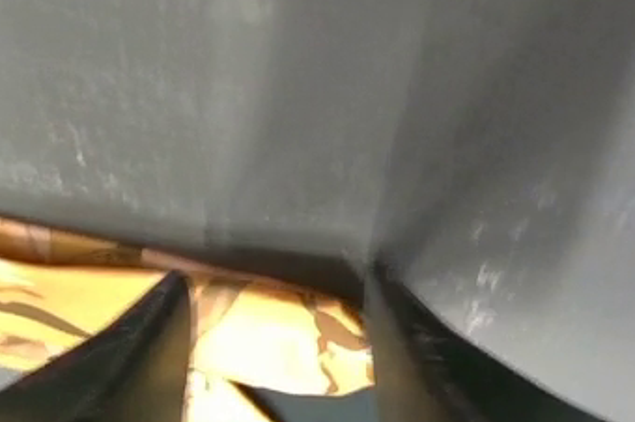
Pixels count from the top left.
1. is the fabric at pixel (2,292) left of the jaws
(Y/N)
Y.
